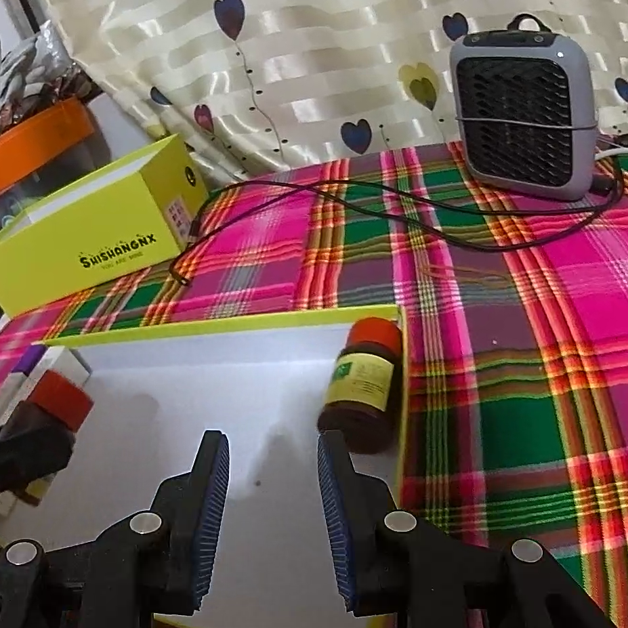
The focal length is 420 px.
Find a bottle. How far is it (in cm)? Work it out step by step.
Pixel: (364, 389)
Endpoints: (331, 378), (399, 391)
Apparent size = √((399 − 331)² + (391 − 378)²) = 69 px
Physical size ≈ 2.9 cm
Distance from the camera = focal length × physical size ÷ apparent size = 420 × 2.9 ÷ 69 = 17.7 cm
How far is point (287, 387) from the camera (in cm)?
21.7
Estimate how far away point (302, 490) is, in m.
0.171
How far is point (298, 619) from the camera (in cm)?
12.9
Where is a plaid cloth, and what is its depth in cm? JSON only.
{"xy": [616, 387], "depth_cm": 14.7}
